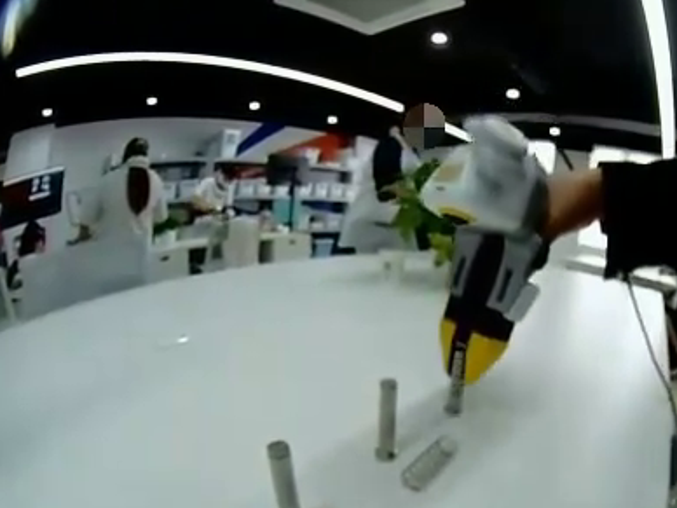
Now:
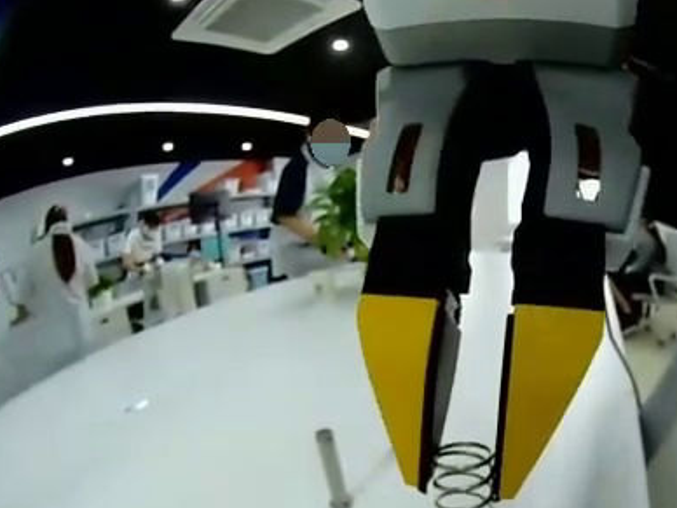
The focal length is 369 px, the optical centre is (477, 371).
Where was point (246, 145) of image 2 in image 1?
[332, 119]
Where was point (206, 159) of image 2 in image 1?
[290, 125]
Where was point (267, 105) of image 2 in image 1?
[360, 84]
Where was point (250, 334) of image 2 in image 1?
[314, 295]
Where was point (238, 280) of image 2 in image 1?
[304, 245]
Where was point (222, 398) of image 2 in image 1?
[281, 345]
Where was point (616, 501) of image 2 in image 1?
[637, 505]
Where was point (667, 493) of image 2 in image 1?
out of view
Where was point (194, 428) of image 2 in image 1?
[250, 364]
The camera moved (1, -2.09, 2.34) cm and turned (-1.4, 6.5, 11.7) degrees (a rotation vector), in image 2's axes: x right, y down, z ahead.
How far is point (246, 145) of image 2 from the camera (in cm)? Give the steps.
Match in image 1: (332, 119)
Lens distortion: too large to triangulate
Depth ≈ 327.1 cm
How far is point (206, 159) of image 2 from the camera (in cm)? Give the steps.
Match in image 1: (290, 125)
Lens distortion: too large to triangulate
Depth ≈ 289.2 cm
